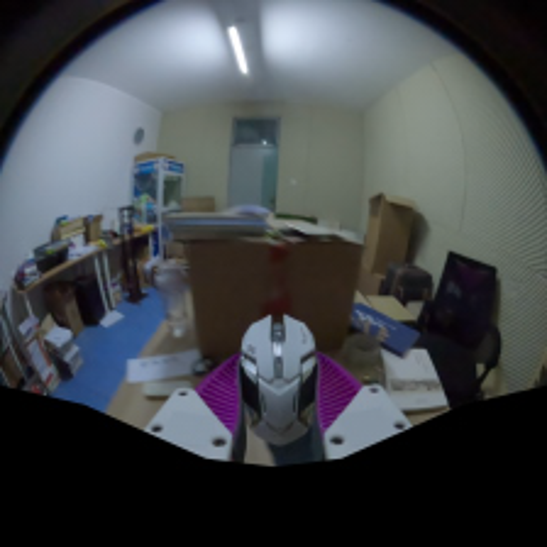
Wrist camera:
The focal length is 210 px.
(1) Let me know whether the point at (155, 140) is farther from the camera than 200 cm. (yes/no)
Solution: Yes.
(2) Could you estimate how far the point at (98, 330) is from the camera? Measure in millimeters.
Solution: Its depth is about 1471 mm.
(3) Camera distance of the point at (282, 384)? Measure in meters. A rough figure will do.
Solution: Somewhere near 0.12 m.
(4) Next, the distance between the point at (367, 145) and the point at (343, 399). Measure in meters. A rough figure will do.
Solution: Roughly 4.09 m in a straight line.
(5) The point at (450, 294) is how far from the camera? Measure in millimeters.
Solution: About 992 mm.
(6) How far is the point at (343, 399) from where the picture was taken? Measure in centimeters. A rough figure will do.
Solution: The depth is 9 cm.
